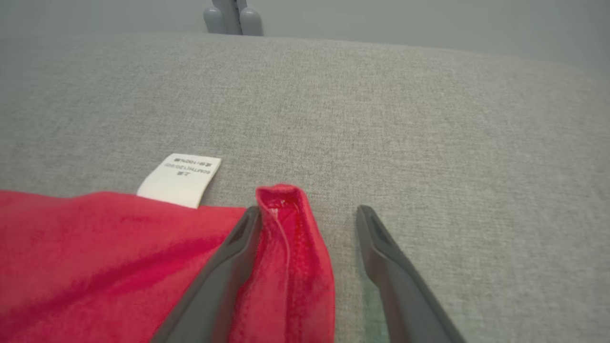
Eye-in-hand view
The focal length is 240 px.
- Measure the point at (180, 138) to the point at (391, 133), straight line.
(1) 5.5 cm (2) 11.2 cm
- (2)
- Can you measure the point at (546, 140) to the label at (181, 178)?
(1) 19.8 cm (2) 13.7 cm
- (1)
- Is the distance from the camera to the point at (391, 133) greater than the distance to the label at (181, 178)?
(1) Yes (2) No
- (1)
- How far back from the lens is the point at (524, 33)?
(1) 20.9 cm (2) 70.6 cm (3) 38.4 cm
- (3)
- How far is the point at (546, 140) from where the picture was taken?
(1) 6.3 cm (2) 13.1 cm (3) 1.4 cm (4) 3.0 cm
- (2)
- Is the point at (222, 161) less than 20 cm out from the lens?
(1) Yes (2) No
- (1)
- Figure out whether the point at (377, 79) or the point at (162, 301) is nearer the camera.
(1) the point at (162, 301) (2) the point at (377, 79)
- (1)
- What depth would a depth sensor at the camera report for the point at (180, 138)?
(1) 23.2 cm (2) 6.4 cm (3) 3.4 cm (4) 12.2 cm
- (4)
